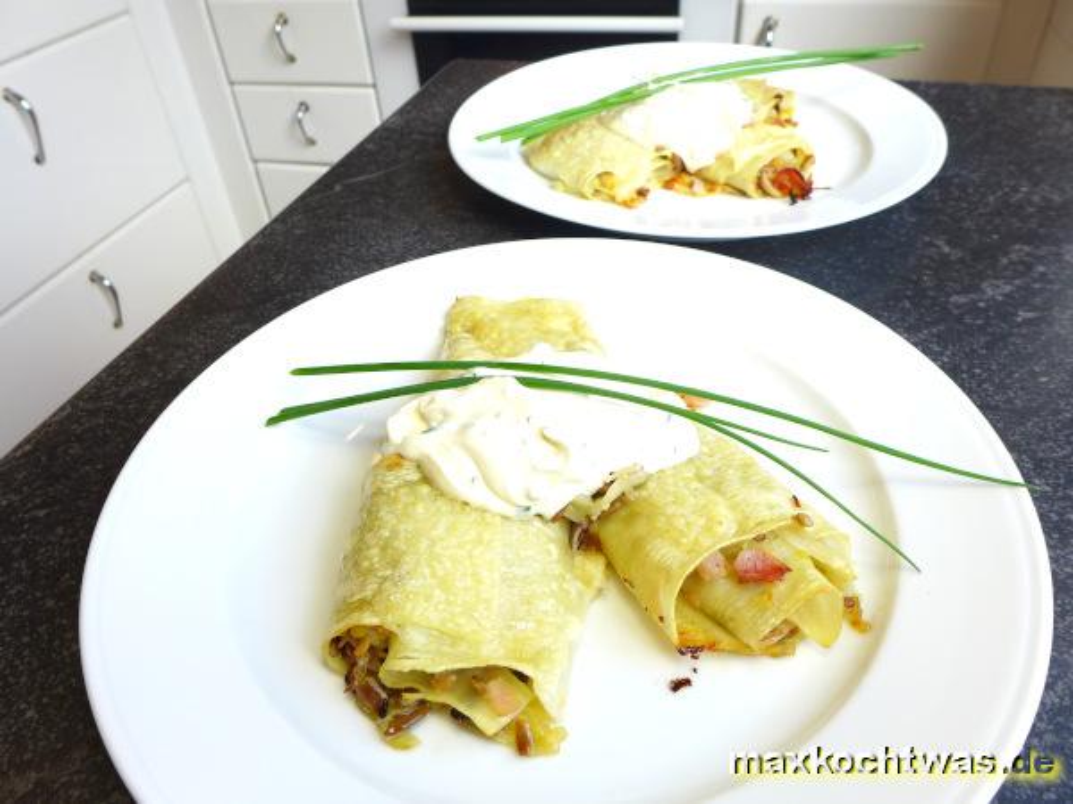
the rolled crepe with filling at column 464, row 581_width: 3.0 inches
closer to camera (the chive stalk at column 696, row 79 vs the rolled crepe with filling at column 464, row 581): The rolled crepe with filling
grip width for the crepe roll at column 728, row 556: 2.4 inches
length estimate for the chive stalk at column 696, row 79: 8.3 inches
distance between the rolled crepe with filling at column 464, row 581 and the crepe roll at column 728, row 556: 3.4 inches
